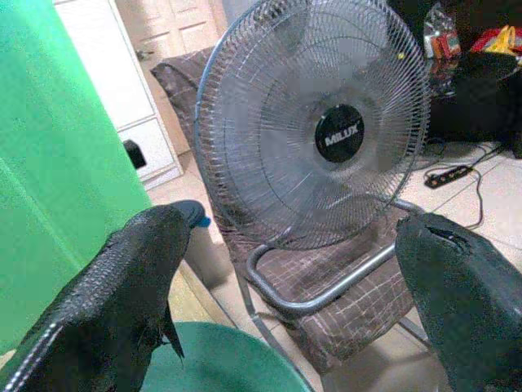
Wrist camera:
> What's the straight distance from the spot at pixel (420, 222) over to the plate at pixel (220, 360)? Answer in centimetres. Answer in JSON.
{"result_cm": 22.9}
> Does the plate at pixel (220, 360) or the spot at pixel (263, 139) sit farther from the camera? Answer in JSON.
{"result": "spot at pixel (263, 139)"}
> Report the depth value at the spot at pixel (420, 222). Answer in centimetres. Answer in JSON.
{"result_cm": 9.2}
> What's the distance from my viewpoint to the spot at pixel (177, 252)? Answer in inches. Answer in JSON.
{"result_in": 3.6}
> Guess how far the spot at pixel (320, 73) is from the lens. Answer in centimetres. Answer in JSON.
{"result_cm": 51.8}
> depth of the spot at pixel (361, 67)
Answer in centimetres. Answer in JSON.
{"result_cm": 54.1}
